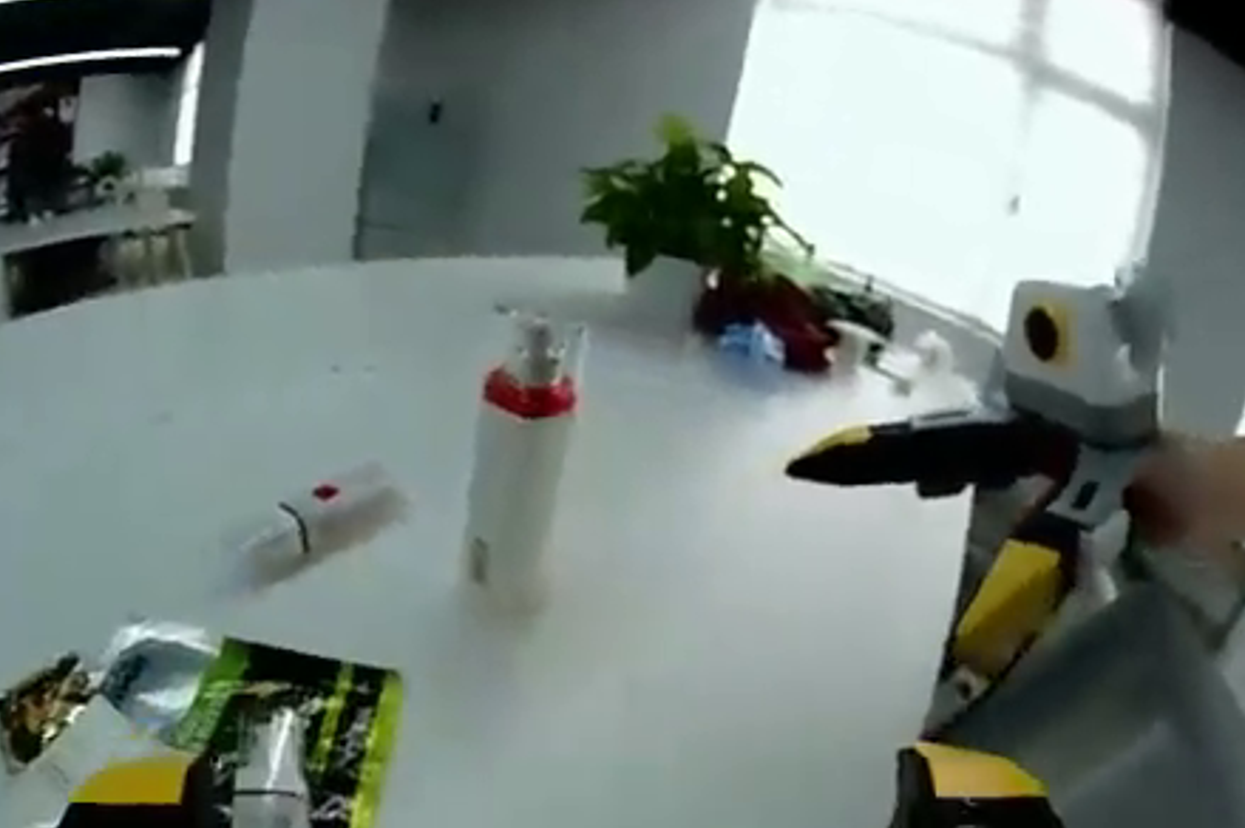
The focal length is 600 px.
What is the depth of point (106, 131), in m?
3.61
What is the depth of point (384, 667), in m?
0.28
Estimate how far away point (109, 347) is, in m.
0.58
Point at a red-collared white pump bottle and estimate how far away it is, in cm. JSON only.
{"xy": [517, 452], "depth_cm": 28.0}
